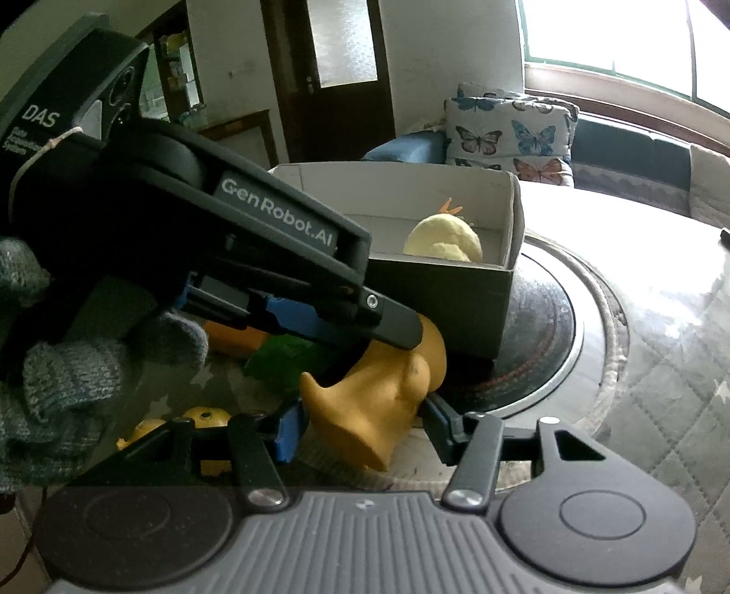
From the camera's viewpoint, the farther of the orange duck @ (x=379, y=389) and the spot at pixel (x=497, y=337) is the spot at pixel (x=497, y=337).
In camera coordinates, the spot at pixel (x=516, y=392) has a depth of 0.19m.
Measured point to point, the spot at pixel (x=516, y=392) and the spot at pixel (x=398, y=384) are 0.10m apart.
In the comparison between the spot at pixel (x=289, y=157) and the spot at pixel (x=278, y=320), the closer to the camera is the spot at pixel (x=278, y=320).
